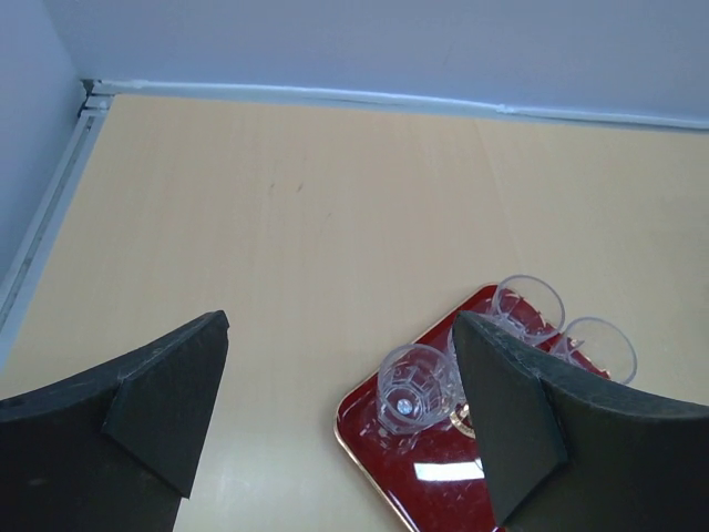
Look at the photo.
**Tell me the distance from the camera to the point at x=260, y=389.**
383 mm

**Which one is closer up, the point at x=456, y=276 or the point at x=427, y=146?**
the point at x=456, y=276

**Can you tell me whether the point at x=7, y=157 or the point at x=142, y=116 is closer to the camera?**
the point at x=7, y=157

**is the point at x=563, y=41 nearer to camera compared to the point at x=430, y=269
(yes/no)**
no

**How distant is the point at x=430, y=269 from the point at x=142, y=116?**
418 mm

